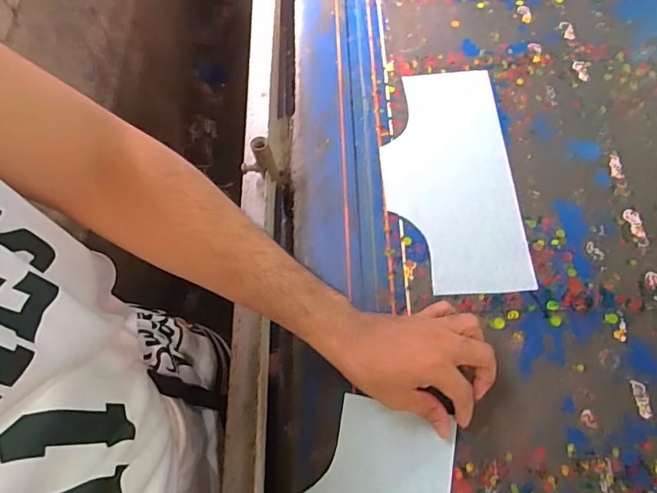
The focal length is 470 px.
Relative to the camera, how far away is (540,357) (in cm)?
46.7

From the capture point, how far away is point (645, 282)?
19.50 inches

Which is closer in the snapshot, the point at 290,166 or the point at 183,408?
the point at 183,408

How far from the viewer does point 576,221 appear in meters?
0.53

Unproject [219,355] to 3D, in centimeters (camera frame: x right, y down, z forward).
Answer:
(-14.9, 15.0, 65.0)

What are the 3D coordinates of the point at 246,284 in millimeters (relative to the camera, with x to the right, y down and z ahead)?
(-67, 31, 387)

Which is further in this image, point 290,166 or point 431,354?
point 290,166

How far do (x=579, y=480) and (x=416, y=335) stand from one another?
197 millimetres

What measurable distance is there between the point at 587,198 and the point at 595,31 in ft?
0.92

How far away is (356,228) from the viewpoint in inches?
21.57

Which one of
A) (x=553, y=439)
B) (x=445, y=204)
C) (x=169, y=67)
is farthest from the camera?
(x=169, y=67)

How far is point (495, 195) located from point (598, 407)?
9.55 inches

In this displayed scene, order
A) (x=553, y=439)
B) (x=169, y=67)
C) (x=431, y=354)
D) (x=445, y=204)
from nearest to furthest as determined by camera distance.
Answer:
1. (x=431, y=354)
2. (x=553, y=439)
3. (x=445, y=204)
4. (x=169, y=67)

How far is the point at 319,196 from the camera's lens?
22.65 inches

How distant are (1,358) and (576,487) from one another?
44.9cm

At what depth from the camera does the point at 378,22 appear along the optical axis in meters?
0.69

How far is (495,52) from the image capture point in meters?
0.64

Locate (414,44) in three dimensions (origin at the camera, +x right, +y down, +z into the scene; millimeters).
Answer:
(120, -283, 661)

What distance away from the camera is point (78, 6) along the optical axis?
3.318ft

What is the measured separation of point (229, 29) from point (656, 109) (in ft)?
5.56

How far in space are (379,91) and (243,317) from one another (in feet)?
1.13

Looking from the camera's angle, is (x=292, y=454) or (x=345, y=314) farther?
(x=292, y=454)

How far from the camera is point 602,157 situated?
56.5 centimetres
